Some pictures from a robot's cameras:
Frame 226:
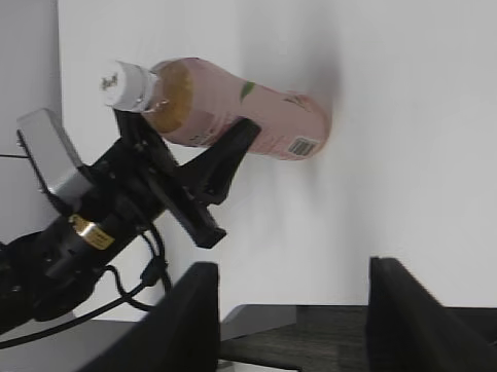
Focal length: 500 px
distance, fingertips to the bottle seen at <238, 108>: 27.9 cm
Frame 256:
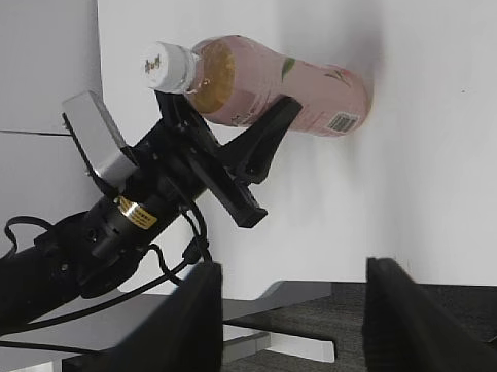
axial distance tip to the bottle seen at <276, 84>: 27.1 cm
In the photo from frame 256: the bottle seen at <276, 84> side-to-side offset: 0.8 cm left
